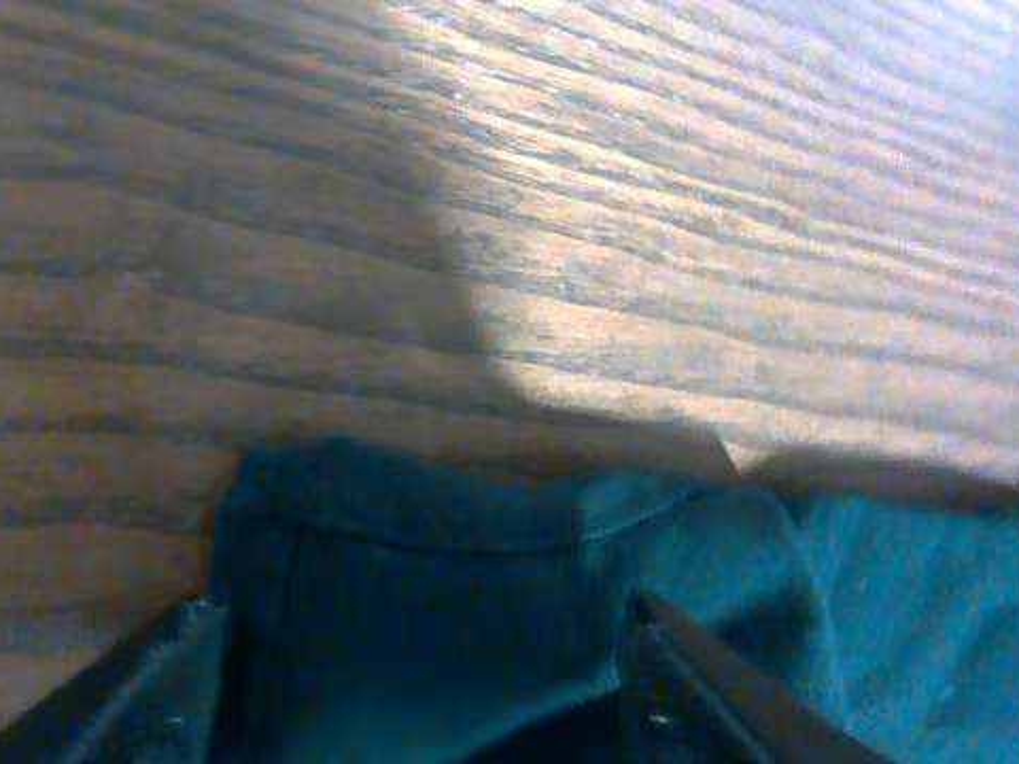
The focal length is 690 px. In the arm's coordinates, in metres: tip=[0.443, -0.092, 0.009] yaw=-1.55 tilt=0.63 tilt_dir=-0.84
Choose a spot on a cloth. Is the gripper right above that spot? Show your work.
Cloth: at (404, 635)
Where the gripper would land: (362, 598)
Offset right in the picture ≈ 0.006 m
Offset up in the picture ≈ -0.006 m
Picture right, in the arm's axes = (cos(yaw), sin(yaw)) = (cos(-1.55), sin(-1.55)) = (0.021, -1.000)
Picture up, in the arm's axes = (-sin(yaw), cos(yaw)) = (1.000, 0.021)
Move = offset right * picture right + offset up * picture up = 0.006 * (0.021, -1.000) + (-0.006) * (1.000, 0.021) = (-0.006, -0.006) m
Goal = tip + move = (0.443, -0.092) + (-0.006, -0.006) = (0.437, -0.098) m
Length of the move = sqrt((-0.006)^2 + (-0.006)^2) = 0.008 m
Lined up (within 0.02 m)? 0.008 < 0.02, so yes
